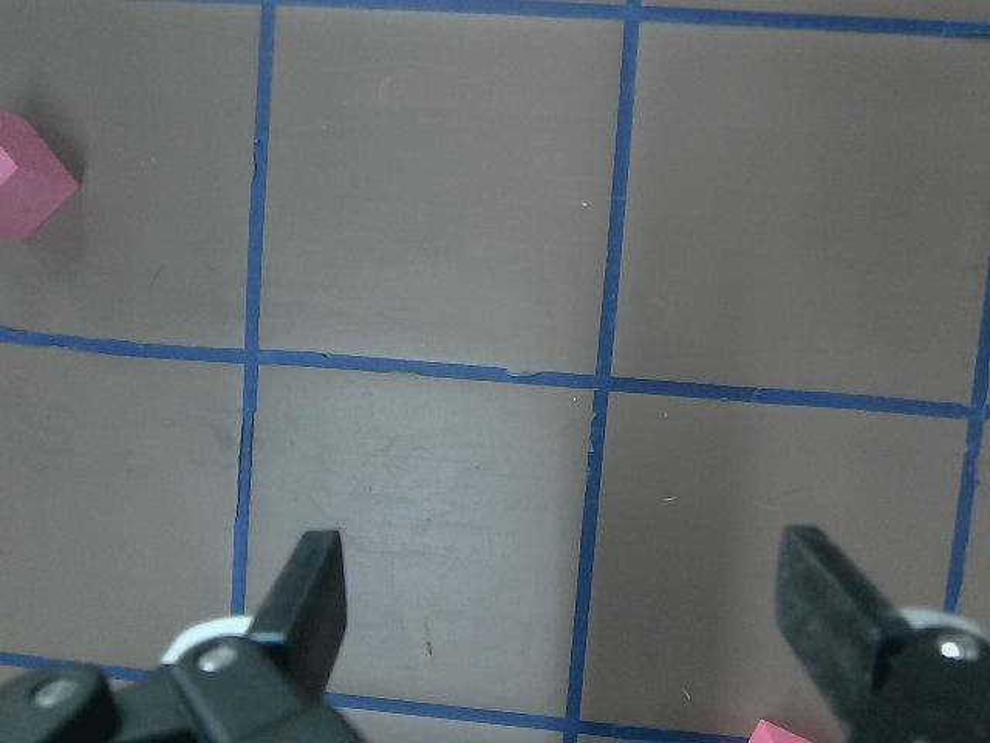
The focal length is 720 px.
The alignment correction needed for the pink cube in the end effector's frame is 12.4 inches to the left and 3.7 inches up.
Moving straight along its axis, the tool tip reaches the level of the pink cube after 11.9 inches.
